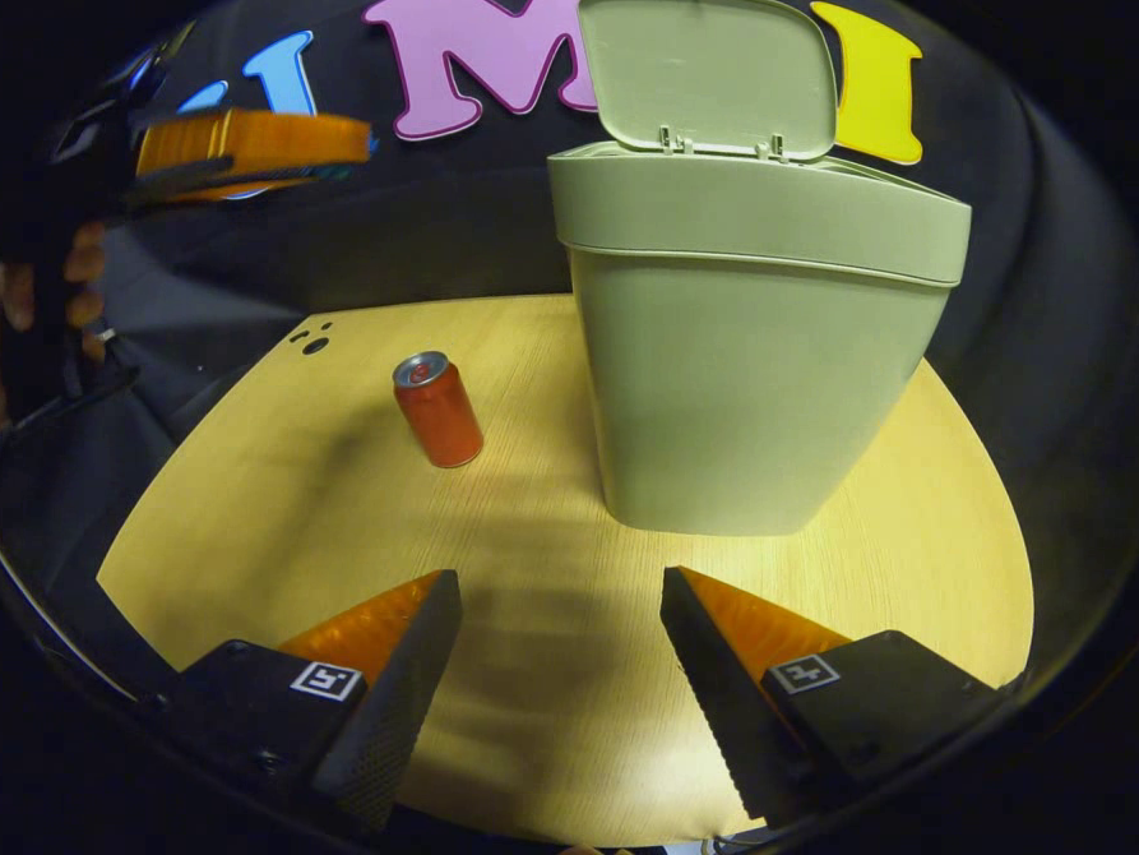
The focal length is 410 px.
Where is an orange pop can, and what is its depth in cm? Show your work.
Pixel: (438, 408)
Endpoints: (408, 422), (469, 398)
Span in the image = sqrt((469 - 408)^2 + (422 - 398)^2) = 66 px
Actual span: about 6.0 cm
Distance from the camera = focal length * actual span / span in the image = 410 * 6.0 / 66 = 37.3 cm
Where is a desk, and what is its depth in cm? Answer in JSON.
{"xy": [528, 689], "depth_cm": 21.8}
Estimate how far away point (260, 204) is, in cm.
46.7
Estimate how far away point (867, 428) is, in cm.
17.4
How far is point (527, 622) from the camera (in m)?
0.262
